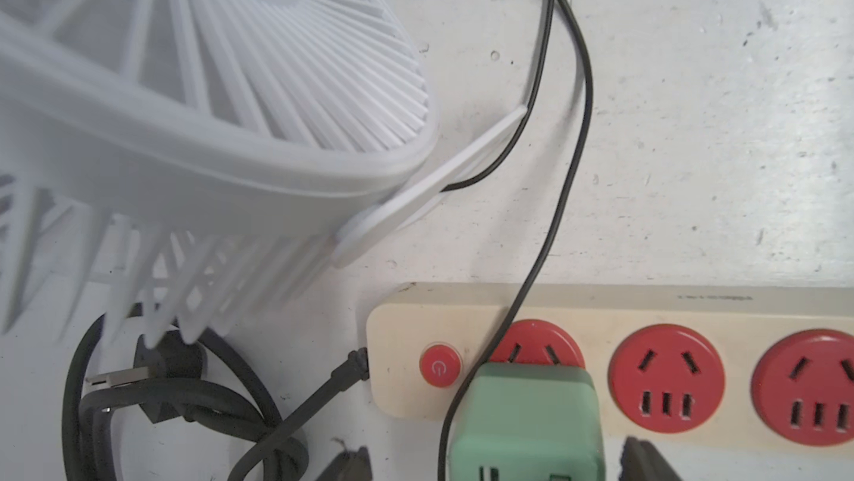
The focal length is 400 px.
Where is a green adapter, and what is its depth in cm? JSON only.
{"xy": [526, 433], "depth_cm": 10.2}
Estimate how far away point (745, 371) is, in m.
0.124
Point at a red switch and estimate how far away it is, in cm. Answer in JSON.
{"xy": [440, 365], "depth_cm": 14.5}
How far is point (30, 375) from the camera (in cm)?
26.2
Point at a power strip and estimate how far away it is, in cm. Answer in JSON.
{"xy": [719, 307], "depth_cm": 12.8}
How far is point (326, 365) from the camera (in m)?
0.199
